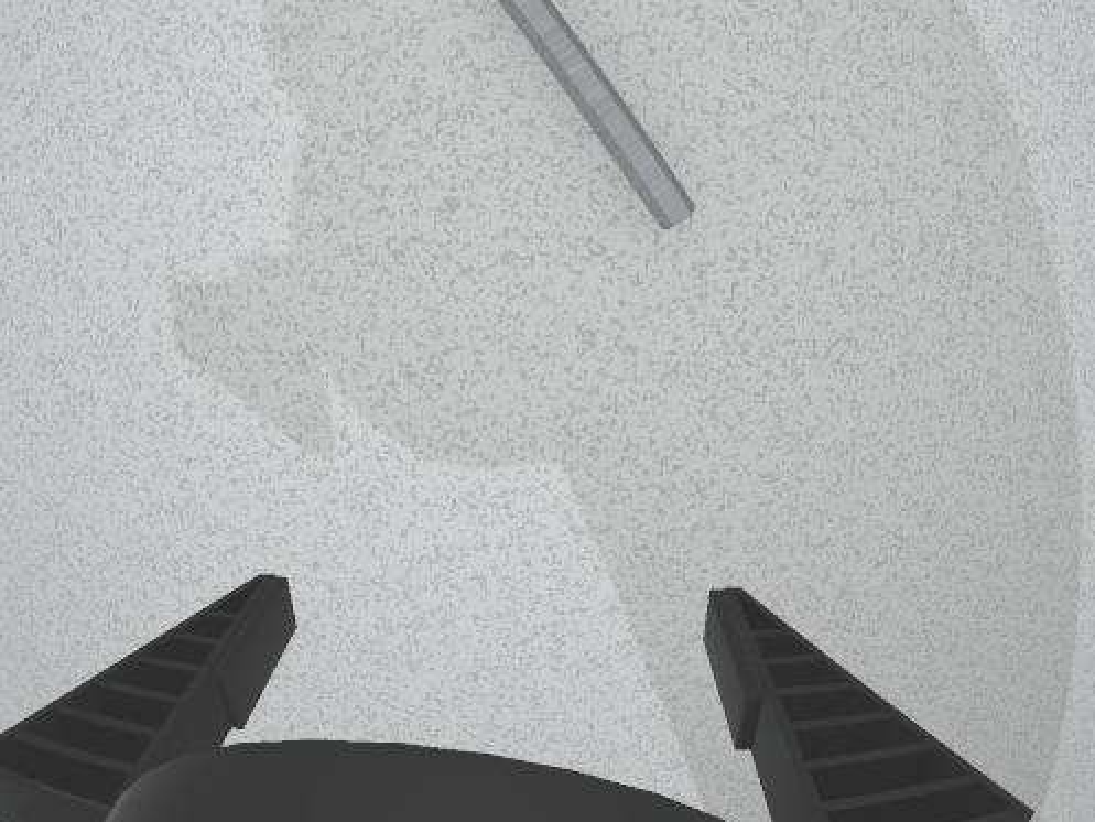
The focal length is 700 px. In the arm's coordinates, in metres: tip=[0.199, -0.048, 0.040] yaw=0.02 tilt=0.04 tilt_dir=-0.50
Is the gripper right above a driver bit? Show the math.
Driver bit: at (591, 91)
Spot straight below the gripper: (504, 501)
Error right in the picture ≈ 0.016 m
Error up in the picture ≈ 0.083 m
Picture right, in the arm's axes = (cos(yaw), sin(yaw)) = (cos(0.02), sin(0.02)) = (1.000, 0.020)
Picture up, in the arm's axes = (-sin(yaw), cos(yaw)) = (-0.020, 1.000)
Move = error right · picture right + error up · picture up = 0.016 · (1.000, 0.020) + 0.083 · (-0.020, 1.000) = (0.014, 0.083) m
Goal = tip + move = (0.199, -0.048) + (0.014, 0.083) = (0.213, 0.035) m
Distance to move = √(0.014² + 0.083²) = 0.084 m
Lined up (within 0.02 m)? 0.084 ≥ 0.02, so no
